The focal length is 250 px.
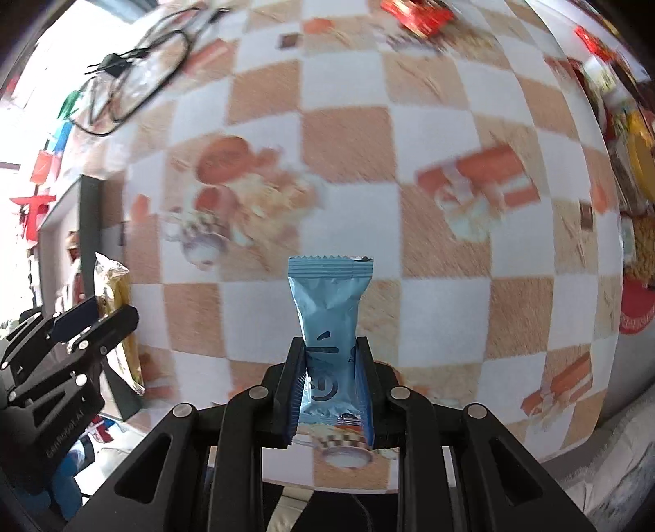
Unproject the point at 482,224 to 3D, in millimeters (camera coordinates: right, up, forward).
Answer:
(108, 39, 155)

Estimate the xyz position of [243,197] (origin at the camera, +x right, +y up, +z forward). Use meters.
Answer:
(-0.065, 0.061, 0.174)

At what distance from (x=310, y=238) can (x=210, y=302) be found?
0.097 m

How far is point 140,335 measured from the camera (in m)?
0.205

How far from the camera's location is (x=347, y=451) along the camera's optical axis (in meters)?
0.192

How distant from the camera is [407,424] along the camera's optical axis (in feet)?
0.203

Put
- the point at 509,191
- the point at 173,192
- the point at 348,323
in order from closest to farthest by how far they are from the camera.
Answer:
the point at 348,323 → the point at 509,191 → the point at 173,192

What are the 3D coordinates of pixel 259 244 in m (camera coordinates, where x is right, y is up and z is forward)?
(-0.051, 0.025, 0.176)

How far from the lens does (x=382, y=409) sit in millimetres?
73

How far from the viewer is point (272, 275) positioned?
6.99 inches

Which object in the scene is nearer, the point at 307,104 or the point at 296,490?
the point at 307,104

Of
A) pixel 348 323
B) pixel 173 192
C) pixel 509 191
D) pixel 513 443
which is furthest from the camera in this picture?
pixel 173 192

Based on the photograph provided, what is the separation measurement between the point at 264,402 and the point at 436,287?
0.445 ft

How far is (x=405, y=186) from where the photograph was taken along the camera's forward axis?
15.9 cm

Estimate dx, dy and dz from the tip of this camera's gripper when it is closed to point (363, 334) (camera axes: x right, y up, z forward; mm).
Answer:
(22, -3, 46)

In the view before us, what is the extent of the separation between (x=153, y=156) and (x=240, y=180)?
117mm

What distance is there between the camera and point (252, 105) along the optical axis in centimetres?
16.4

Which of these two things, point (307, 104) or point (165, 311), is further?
point (165, 311)

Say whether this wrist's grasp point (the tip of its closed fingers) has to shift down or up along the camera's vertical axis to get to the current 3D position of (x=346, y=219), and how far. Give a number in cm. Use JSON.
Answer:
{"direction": "up", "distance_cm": 7.6}

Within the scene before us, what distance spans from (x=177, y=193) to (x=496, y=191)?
0.258 meters

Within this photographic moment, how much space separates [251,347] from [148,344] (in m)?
0.128

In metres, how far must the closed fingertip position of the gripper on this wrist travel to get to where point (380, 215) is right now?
0.092

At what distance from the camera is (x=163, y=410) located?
0.210 m

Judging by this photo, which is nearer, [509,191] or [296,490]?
[509,191]

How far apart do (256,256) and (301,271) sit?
0.285ft

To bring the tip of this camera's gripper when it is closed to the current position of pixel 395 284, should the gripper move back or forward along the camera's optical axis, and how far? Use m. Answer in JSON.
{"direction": "forward", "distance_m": 0.038}

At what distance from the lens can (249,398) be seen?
0.240 ft
